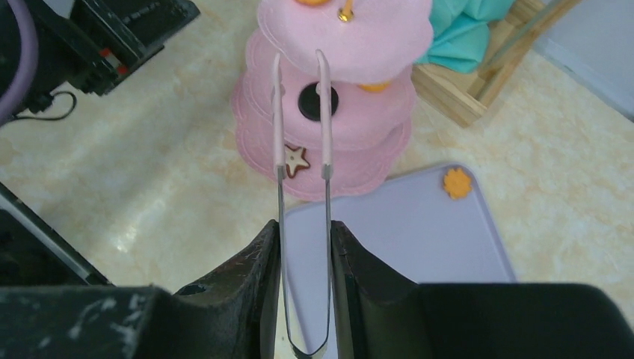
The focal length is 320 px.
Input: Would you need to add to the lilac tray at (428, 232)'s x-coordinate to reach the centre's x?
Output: no
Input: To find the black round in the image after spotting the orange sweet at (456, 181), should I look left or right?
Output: left
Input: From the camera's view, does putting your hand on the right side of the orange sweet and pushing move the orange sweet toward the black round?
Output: yes
